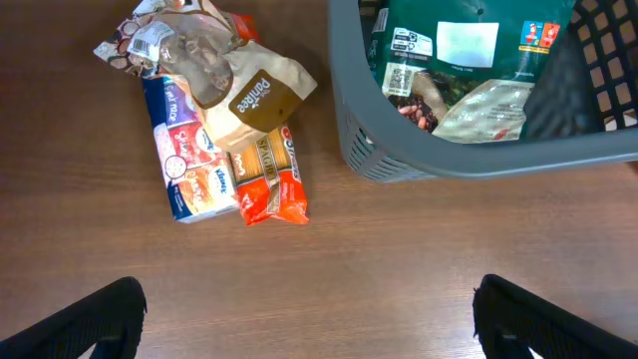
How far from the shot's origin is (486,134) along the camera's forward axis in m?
0.367

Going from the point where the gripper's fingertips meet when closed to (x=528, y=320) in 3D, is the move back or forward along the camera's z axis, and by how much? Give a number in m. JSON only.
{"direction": "back", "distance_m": 0.021}

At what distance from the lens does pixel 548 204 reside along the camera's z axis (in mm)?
453

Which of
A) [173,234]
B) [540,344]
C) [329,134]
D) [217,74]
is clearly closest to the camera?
[540,344]

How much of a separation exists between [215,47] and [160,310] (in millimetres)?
326

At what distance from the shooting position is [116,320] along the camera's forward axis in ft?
0.264

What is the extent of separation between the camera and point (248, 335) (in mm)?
393

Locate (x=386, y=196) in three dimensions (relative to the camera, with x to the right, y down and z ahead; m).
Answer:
(0.089, 0.022, 0.439)

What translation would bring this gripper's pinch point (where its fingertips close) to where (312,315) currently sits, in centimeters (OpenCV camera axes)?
(-0.9, 13.5, 30.8)

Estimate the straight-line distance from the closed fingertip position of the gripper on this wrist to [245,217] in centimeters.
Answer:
29.8

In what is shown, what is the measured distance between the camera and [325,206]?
430 millimetres

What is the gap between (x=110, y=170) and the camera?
418mm

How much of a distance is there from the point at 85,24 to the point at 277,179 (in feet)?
1.195

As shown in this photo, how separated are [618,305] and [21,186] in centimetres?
79.8

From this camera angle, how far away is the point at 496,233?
17.33 inches

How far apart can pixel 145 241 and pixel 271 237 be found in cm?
15.8

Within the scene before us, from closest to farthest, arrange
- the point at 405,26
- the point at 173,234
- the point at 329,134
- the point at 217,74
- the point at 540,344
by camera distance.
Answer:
the point at 540,344 < the point at 405,26 < the point at 217,74 < the point at 173,234 < the point at 329,134

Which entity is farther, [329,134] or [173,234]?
[329,134]

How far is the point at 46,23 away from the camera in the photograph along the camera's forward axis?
0.451 meters

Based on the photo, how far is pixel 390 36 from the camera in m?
0.333

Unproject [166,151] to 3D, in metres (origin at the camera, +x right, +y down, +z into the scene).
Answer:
(-0.177, -0.034, 0.371)

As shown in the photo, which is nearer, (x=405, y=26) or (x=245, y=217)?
(x=405, y=26)

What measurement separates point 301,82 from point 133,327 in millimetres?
356

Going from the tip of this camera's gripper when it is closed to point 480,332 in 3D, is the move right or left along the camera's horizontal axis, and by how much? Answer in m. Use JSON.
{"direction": "right", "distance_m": 0.048}

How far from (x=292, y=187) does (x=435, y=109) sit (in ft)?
0.607

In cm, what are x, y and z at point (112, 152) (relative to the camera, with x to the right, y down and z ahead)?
(-27.5, -3.7, 42.3)

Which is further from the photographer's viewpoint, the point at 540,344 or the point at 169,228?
the point at 169,228
